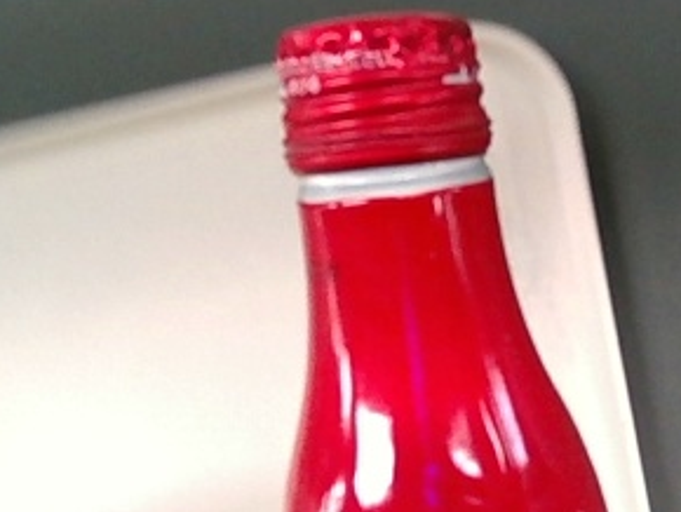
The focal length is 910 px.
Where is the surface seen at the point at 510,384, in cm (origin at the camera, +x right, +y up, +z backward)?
(2.1, -1.6, -11.2)

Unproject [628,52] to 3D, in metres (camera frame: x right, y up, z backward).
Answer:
(0.093, 0.067, -0.291)

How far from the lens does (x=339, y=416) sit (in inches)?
4.53

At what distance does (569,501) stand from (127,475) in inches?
9.70

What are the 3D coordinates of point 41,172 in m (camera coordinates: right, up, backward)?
(-0.104, 0.028, -0.350)

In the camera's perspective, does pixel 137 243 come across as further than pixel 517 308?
Yes

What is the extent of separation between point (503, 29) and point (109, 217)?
152 millimetres

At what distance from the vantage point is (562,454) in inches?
4.47

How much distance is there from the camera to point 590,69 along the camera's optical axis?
294 millimetres

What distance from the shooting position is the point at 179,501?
1.062ft

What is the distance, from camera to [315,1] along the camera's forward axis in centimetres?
32.4

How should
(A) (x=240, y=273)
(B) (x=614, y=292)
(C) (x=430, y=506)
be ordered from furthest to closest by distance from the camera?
(A) (x=240, y=273) → (B) (x=614, y=292) → (C) (x=430, y=506)

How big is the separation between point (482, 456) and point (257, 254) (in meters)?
0.220

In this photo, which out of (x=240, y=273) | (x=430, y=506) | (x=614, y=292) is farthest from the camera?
(x=240, y=273)

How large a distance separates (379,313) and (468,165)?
2.1 cm

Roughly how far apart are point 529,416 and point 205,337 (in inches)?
8.87

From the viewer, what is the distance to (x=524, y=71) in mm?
298

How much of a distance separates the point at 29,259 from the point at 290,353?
0.102m

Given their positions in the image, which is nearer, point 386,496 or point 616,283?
point 386,496

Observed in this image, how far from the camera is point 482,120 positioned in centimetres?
11.6

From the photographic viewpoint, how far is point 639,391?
280mm

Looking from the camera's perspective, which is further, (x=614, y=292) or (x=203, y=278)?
(x=203, y=278)

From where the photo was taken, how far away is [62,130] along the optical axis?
34.9 cm
